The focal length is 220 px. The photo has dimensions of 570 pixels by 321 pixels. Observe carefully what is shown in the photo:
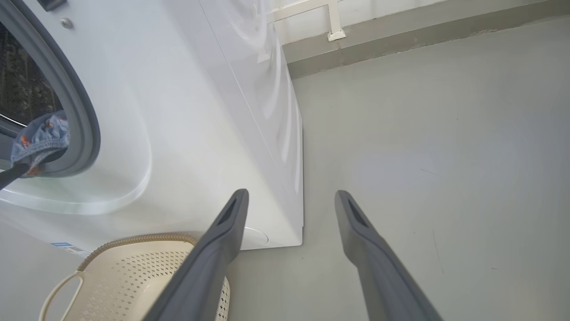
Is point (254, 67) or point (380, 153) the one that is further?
point (380, 153)

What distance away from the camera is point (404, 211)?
1.295ft

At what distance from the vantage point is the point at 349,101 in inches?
25.77

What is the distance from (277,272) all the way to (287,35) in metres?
0.841

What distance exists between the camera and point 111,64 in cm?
17.3

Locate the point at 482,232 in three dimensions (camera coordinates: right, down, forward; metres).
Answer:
(0.310, 0.116, 0.331)

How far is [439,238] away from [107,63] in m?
0.483

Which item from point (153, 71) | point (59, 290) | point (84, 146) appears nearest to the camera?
point (153, 71)

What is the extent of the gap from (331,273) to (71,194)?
443 mm

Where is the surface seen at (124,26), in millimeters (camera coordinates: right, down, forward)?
(-109, -90, 143)

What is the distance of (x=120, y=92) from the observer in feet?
0.632

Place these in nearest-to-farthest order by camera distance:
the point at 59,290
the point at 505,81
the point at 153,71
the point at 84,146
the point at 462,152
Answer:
the point at 153,71, the point at 84,146, the point at 59,290, the point at 462,152, the point at 505,81

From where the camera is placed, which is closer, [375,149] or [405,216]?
[405,216]

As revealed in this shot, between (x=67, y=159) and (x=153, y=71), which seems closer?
(x=153, y=71)

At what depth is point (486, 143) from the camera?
427mm

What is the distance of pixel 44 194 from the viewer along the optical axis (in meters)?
0.341

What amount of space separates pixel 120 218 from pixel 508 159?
0.692m

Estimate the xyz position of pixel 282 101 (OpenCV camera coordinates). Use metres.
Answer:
(-0.004, -0.107, 0.410)

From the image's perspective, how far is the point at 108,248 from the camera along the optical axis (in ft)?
1.296

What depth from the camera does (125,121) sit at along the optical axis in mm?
221

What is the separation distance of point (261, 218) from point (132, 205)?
0.624 ft

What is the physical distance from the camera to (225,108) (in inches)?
7.43

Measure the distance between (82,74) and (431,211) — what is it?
1.675 feet
